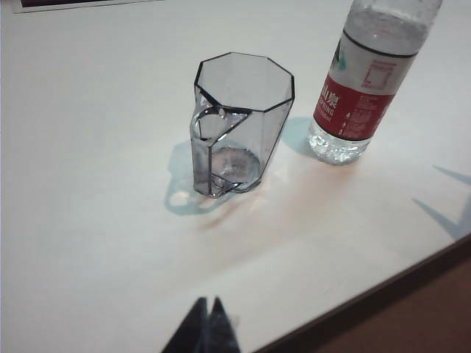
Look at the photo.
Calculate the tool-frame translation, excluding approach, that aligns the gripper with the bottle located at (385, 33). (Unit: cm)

right: 11.8 / up: 5.1

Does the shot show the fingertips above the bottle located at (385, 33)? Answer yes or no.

No

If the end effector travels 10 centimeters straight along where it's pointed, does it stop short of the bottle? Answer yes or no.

Yes

